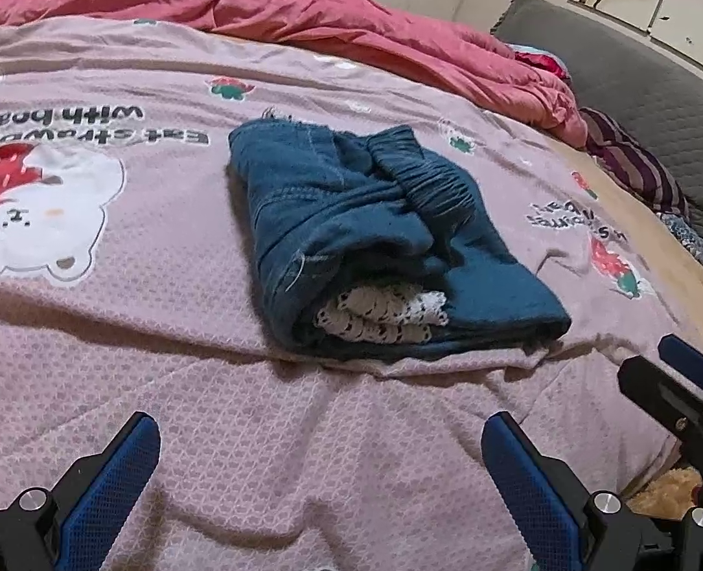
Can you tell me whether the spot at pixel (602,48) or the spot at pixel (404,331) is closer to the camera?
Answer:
the spot at pixel (404,331)
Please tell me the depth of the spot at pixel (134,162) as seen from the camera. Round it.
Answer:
roughly 0.24 m
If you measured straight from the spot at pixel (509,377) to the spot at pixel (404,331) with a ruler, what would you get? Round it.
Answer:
roughly 0.07 m
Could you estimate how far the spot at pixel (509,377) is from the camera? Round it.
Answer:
roughly 0.21 m
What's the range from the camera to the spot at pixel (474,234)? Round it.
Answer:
roughly 0.29 m
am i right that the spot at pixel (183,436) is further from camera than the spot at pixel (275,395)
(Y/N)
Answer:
N
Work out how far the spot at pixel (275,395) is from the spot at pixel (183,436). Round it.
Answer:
roughly 0.04 m
